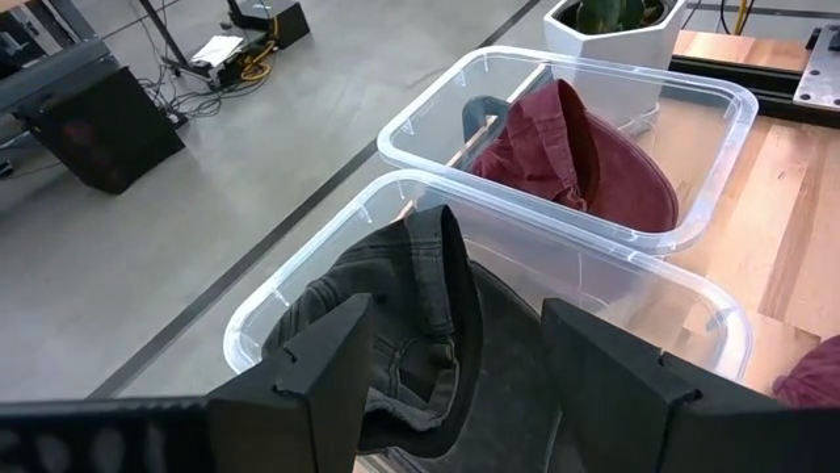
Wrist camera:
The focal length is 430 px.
teleop check: sideways distance from claw to the dark grey hat seen at (420,302)? Give it in mm. Leave out the unit. Positive means right. -> -13
Along the approach axis only, how far from the fingertips to the dark grey hat seen at (420,302)? Give it in mm. Leave out the unit. -> 191
How far would my fingertips travel in a straight line to get to the maroon hat seen at (576,145)? Give it in mm. Leave out the unit. -> 305
